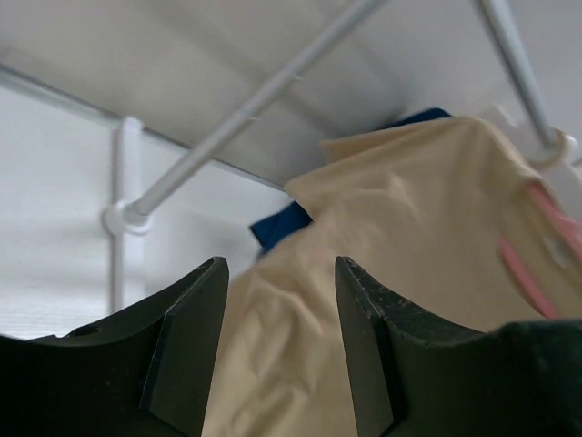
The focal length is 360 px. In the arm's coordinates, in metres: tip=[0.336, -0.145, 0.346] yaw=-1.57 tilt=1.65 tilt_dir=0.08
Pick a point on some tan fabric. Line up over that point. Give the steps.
Tan fabric: pixel (415, 200)
Going straight down, the gripper lands at: (22, 431)
Offset right in the image ≈ 0.226 m
Offset up in the image ≈ 0.230 m
Image right, in the arm's axes = (cos(yaw), sin(yaw)) = (cos(-1.57), sin(-1.57)) = (0.001, -1.000)
Image up, in the arm's axes = (-sin(yaw), cos(yaw)) = (1.000, 0.001)
Move = offset right × image right + offset up × image up = 0.226 × (0.001, -1.000) + 0.230 × (1.000, 0.001) = (0.230, -0.226) m
Target = tip + move = (0.336, -0.145) + (0.230, -0.226) = (0.566, -0.371) m
Distance to move = √(0.230² + (-0.226)²) = 0.322 m
Already lined up (within 0.02 m)? 0.322 ≥ 0.02, so no
